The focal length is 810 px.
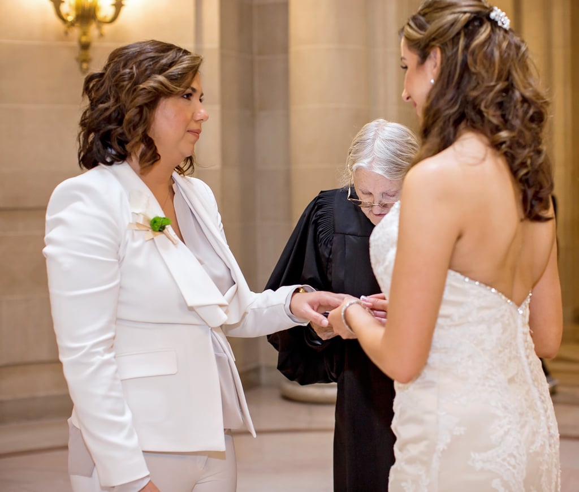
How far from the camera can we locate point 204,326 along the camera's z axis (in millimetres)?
2580

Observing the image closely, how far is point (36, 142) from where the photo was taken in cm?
668

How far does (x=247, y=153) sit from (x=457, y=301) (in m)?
5.79

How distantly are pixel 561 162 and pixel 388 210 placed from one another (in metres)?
7.68

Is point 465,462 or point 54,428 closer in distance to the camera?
point 465,462

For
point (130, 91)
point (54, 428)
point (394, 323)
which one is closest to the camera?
point (394, 323)

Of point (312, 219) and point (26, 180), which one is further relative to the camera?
point (26, 180)

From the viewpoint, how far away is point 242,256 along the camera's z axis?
7.62 meters

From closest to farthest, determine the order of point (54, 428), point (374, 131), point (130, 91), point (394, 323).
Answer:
point (394, 323), point (130, 91), point (374, 131), point (54, 428)

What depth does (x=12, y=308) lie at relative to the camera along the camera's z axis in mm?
6734

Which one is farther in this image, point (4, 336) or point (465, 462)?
point (4, 336)

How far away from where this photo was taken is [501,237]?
2.02 metres

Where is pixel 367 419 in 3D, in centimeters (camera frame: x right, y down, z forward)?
(31, 70, 326)

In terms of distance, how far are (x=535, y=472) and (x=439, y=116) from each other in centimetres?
97

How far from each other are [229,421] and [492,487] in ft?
3.19

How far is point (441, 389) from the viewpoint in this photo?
6.92ft

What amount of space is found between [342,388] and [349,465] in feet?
0.99

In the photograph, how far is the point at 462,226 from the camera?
196 centimetres

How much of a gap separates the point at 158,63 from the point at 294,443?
161 inches

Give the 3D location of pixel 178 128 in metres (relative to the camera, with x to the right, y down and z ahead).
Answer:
(-0.36, -0.38, 2.62)

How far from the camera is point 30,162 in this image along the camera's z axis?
6660 mm

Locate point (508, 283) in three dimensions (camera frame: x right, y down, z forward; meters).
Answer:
(0.57, 0.10, 2.11)

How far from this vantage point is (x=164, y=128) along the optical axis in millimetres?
2594
